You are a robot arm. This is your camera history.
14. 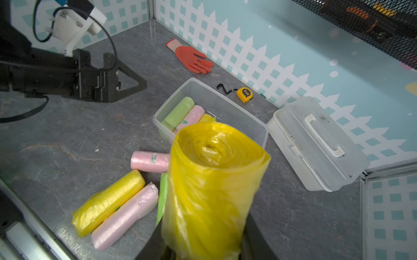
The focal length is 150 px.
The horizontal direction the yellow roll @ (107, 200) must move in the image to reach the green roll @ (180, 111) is right.
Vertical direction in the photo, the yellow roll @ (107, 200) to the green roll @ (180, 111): up.
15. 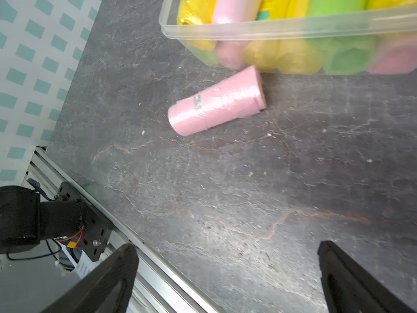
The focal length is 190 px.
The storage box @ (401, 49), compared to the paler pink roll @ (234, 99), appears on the right side in the image.
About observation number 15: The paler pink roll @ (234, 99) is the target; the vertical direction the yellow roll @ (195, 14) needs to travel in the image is down.
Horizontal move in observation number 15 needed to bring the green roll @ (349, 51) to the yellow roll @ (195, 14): left.
